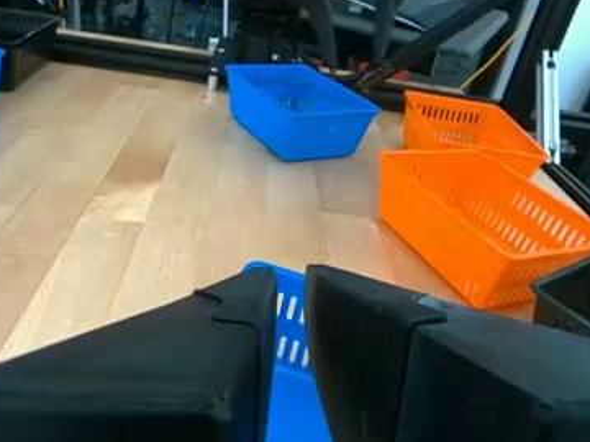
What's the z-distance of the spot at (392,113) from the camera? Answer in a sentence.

I'd say 72.6cm.

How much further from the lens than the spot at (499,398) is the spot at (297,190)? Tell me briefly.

About 44.2cm.

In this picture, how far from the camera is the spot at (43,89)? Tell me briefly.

About 58.6cm from the camera.

